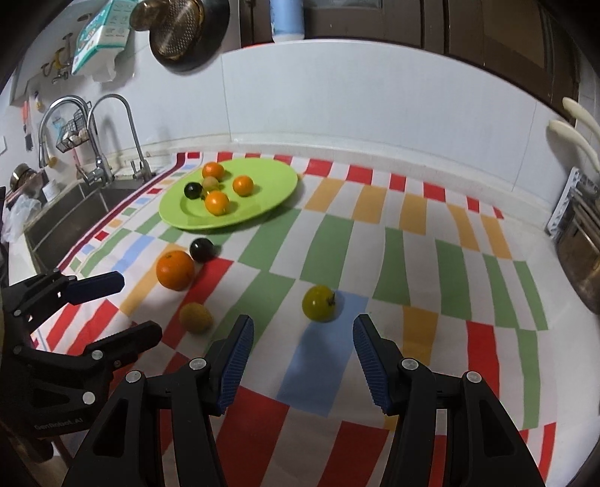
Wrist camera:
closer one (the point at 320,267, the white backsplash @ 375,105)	point at 320,267
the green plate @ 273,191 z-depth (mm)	321
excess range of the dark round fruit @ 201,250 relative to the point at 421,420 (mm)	178
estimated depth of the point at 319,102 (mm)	330
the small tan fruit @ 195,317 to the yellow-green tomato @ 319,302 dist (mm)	98
